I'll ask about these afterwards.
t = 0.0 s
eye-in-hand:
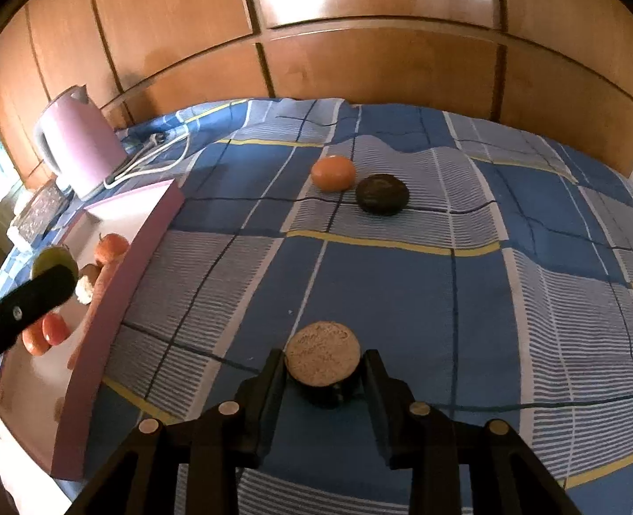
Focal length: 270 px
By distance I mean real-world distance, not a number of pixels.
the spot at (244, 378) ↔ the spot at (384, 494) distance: 3.7 inches
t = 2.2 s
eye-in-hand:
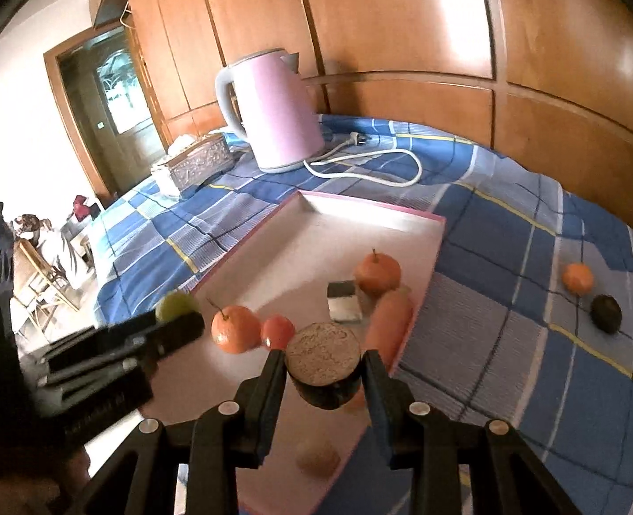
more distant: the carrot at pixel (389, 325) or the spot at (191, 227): the spot at (191, 227)
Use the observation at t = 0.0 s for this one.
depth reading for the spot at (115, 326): 6.4 inches
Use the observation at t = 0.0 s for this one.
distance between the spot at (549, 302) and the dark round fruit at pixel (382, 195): 5.8 inches
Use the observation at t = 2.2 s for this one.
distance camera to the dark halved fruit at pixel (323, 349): 4.4 inches
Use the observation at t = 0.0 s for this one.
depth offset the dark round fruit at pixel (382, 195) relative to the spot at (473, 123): -4.5 inches
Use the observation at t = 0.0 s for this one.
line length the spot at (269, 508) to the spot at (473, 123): 18.4 inches
